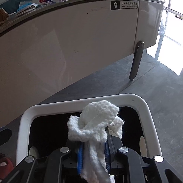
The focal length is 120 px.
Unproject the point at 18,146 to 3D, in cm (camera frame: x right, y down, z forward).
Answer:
(-11.1, 8.0, 13.2)

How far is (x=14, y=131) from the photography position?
0.44 meters

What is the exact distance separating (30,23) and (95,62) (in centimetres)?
22.8

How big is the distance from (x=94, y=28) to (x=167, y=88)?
1.622 ft

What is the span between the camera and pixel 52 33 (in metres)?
0.21

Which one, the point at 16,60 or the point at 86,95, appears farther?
the point at 86,95

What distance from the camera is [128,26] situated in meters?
0.32

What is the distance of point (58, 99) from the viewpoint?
1.768ft

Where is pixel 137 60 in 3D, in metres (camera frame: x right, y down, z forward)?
(0.198, -0.140, 0.463)

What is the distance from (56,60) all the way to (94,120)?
0.22m

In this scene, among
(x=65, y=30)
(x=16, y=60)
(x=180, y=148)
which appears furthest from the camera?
(x=180, y=148)

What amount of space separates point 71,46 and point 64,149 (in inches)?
9.79

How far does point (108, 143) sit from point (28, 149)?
0.447 ft

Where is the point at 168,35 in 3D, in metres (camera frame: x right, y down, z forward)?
(0.858, -0.658, 0.973)

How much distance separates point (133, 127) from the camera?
0.16 metres

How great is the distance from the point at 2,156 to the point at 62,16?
1.946 ft

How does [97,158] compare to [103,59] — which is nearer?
[97,158]

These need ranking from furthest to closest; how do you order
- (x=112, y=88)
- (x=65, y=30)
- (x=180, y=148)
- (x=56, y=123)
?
1. (x=112, y=88)
2. (x=180, y=148)
3. (x=65, y=30)
4. (x=56, y=123)

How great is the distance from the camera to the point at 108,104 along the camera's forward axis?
0.10 m

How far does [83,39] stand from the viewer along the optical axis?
27.2 cm

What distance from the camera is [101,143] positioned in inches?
3.18

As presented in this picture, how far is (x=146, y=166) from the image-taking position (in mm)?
58

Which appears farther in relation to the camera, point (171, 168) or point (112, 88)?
point (112, 88)
